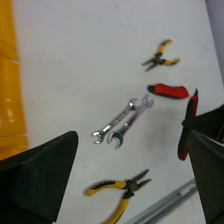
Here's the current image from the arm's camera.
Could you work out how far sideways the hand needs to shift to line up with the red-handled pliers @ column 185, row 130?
3.8 inches to the right or so.
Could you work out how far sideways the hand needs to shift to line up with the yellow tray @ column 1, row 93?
7.0 inches to the left or so.
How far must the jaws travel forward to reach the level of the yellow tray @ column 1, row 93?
Something like 3.6 inches.
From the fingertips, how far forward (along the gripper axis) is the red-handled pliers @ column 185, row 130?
The red-handled pliers @ column 185, row 130 is 4.8 inches ahead.
